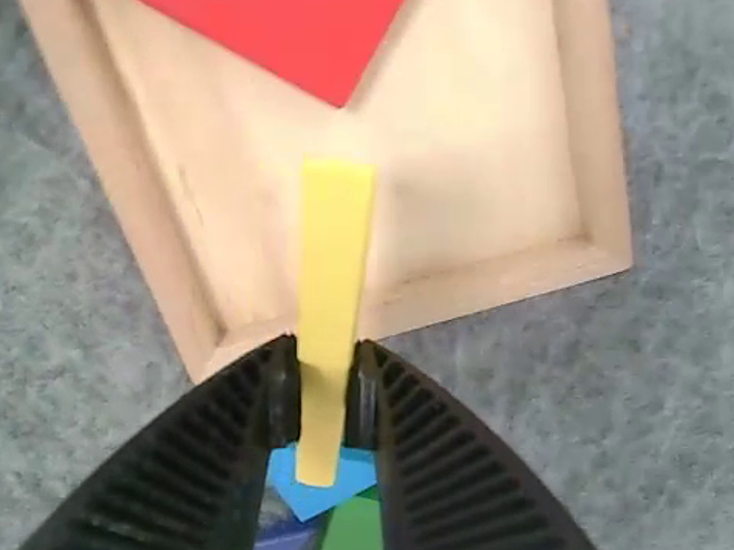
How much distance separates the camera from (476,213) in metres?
0.179

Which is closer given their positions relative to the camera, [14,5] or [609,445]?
[14,5]

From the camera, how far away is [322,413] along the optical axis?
123 millimetres

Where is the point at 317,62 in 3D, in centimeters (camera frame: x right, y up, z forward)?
(-1.1, 4.7, 15.2)

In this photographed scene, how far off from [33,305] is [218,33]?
0.089 metres

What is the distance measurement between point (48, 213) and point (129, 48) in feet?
0.156

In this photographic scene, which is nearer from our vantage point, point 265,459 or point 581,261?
point 265,459

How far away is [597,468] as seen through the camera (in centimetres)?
22.3

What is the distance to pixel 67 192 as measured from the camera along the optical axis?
17.1 centimetres

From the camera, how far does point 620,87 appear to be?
0.558ft

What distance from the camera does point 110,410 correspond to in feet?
0.655

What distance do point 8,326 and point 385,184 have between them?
107mm

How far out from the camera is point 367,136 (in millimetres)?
168

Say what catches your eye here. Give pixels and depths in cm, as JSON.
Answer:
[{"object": "square wooden tray", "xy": [586, 95], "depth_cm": 16.2}]

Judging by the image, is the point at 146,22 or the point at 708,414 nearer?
the point at 146,22

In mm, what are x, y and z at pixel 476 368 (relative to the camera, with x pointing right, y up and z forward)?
(32, -27, 203)

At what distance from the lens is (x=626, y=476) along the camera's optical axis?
0.226 meters

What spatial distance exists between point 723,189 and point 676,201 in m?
0.013
